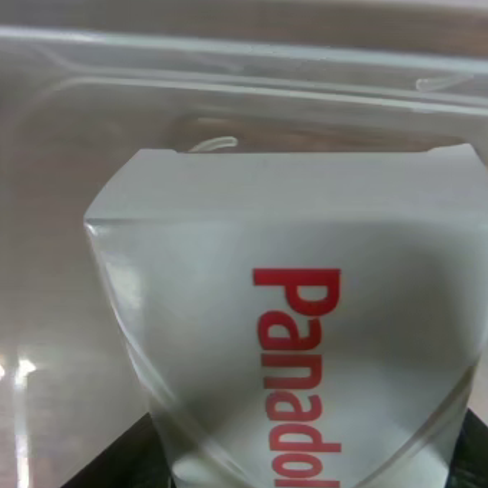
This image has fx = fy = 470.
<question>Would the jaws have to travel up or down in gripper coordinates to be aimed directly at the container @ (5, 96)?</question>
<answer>up</answer>
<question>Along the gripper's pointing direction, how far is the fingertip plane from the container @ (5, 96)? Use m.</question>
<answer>0.103</answer>
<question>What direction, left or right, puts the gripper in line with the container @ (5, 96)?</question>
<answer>left</answer>
